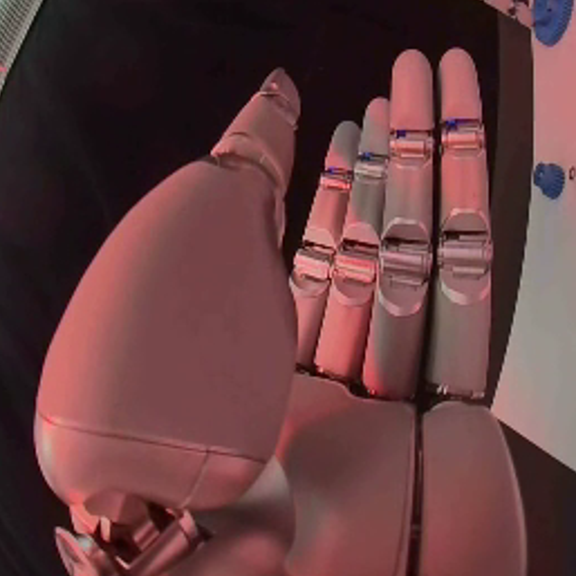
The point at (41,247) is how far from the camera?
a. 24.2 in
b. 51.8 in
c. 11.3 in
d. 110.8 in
a. 24.2 in
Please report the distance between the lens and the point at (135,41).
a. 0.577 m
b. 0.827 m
a. 0.577 m
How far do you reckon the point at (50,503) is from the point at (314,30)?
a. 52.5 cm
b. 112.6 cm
b. 112.6 cm
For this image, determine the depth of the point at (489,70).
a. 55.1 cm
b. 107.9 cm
a. 55.1 cm
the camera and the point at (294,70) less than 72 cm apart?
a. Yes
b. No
a. Yes
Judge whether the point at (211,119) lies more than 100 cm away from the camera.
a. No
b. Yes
a. No
